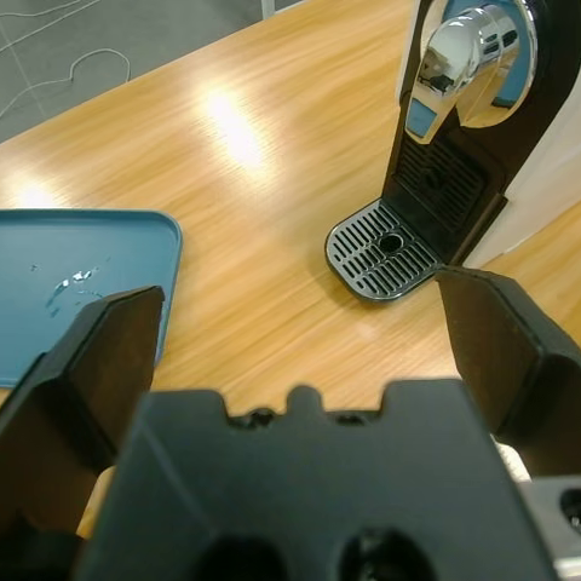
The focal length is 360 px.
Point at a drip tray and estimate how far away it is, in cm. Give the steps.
Location: (379, 257)
Edges: (345, 219), (409, 290)
Apparent size = √((409 - 345)² + (290 - 219)²) = 96 px
Physical size ≈ 8.1 cm
Distance from the camera = focal length · physical size / apparent size = 360 · 8.1 / 96 = 30.4 cm
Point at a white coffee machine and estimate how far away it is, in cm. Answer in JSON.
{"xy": [527, 97], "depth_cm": 15.9}
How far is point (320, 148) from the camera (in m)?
0.372
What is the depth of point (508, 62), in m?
0.150
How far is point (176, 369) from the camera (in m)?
0.291
